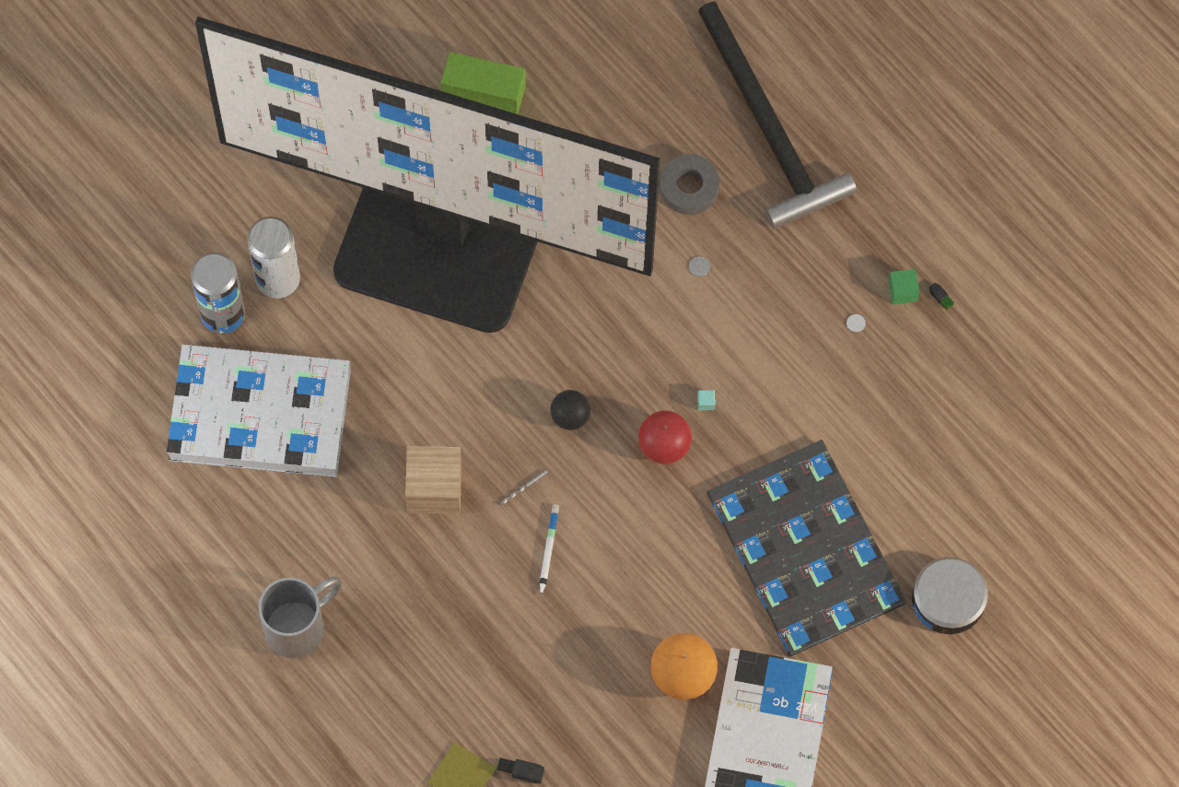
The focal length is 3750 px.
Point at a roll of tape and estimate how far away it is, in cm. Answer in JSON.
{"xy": [685, 199], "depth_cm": 447.6}
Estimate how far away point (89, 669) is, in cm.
429.2
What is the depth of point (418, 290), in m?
4.443
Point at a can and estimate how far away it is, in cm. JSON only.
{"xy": [217, 292], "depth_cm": 430.9}
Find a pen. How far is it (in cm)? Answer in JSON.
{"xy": [549, 546], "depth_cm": 433.8}
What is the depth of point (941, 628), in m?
4.294
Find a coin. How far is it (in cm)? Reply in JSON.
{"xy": [699, 266], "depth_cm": 446.5}
